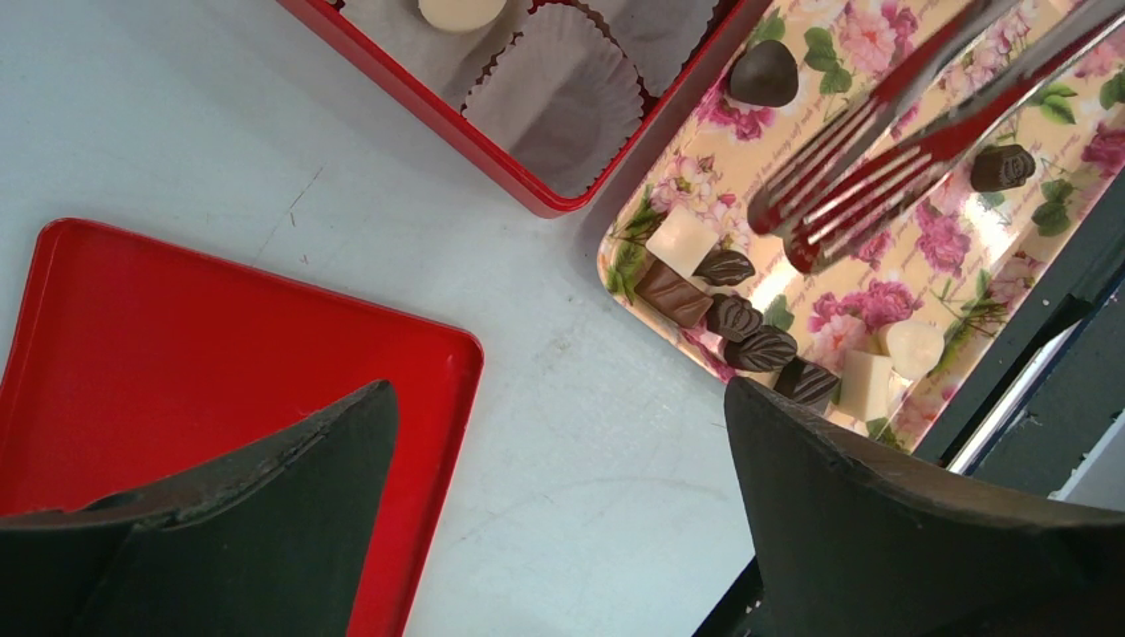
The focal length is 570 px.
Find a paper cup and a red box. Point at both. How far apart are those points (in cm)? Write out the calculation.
Paper cup: pixel (552, 105), depth ≈ 27.7 cm
Red box: pixel (518, 175), depth ≈ 22.7 cm
Offset across the image ≈ 4.9 cm
Depth offset = 27.7 − 22.7 = 5.0 cm
Total distance = √(offset across the image² + depth offset²) = √(4.9² + 5.0²) = 7.0 cm
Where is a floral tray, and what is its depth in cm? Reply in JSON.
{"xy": [947, 271], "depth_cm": 32.0}
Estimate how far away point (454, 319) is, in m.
0.286
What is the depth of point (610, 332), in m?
0.299
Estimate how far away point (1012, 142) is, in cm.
31.7
